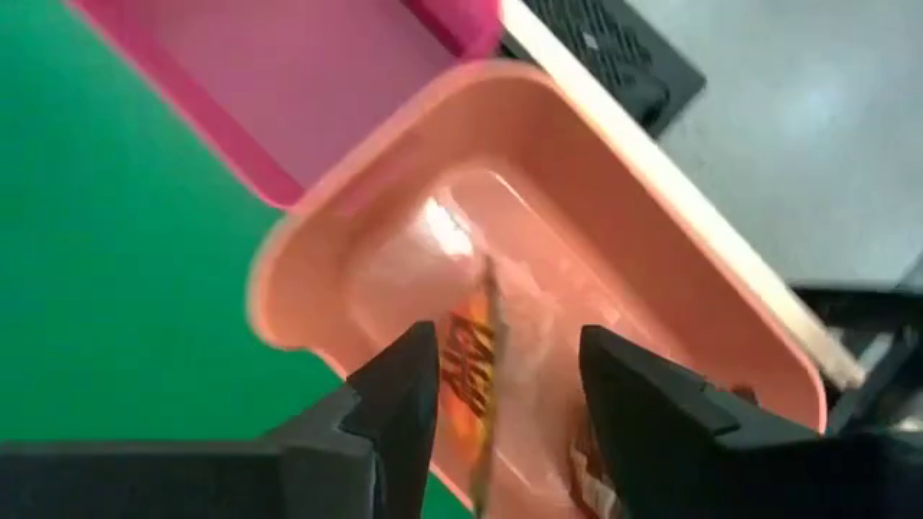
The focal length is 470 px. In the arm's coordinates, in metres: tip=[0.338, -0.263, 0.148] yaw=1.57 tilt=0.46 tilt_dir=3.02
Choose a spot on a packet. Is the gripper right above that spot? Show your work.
Packet: at (476, 366)
Spot straight below the gripper: (482, 328)
Gap right in the picture ≈ -0.002 m
Gap up in the picture ≈ -0.015 m
Picture right, in the arm's axes = (cos(yaw), sin(yaw)) = (cos(1.57), sin(1.57)) = (0.001, 1.000)
Picture up, in the arm's axes = (-sin(yaw), cos(yaw)) = (-1.000, 0.001)
Move = gap right × picture right + gap up × picture up = -0.002 × (0.001, 1.000) + (-0.015) × (-1.000, 0.001) = (0.015, -0.002) m
New position = tip + move = (0.338, -0.263) + (0.015, -0.002) = (0.353, -0.265) m
Distance to move = √(0.015² + (-0.002)²) = 0.015 m
Lined up (within 0.02 m)? 0.015 < 0.02, so yes
